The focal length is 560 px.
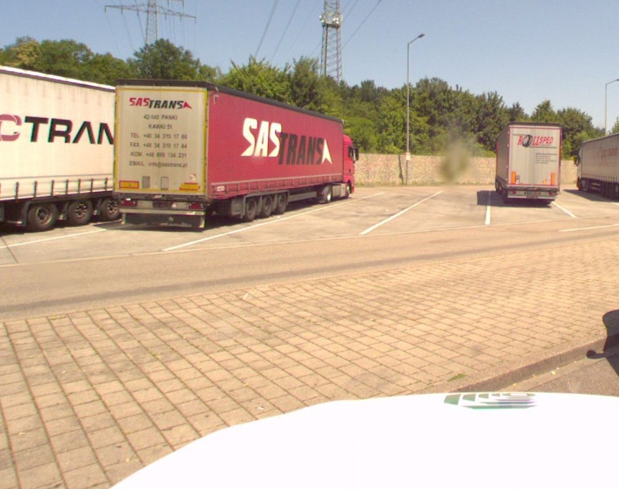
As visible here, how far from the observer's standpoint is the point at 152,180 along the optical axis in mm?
16921

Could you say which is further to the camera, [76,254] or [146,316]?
[76,254]

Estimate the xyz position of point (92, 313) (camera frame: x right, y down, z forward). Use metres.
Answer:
(-2.02, 0.64, 6.69)

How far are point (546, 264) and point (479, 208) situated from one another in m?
16.5

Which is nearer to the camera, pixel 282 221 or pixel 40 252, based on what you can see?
pixel 40 252

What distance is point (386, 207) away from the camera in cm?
2529

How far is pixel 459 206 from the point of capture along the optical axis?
2571 cm

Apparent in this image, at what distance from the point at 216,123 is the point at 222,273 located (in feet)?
25.7

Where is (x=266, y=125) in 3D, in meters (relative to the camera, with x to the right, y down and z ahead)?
(-1.26, -3.94, 19.87)

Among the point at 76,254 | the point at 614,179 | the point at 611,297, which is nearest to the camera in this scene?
the point at 611,297

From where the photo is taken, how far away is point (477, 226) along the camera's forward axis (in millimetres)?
17491

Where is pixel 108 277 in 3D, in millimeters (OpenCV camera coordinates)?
(-2893, 439, 10217)

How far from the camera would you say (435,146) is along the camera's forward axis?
172 feet

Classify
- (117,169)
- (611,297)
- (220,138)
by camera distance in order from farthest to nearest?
(117,169) → (220,138) → (611,297)

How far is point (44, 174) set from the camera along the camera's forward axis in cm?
1720

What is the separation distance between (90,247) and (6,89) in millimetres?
4598

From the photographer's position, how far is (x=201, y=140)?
16.0 meters

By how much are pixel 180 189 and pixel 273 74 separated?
3172 centimetres

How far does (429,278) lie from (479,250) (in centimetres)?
412

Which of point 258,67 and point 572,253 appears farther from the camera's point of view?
point 258,67

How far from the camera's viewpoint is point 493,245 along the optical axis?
11858 mm

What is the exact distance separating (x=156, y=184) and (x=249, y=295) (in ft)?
34.3

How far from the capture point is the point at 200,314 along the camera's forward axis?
21.3ft
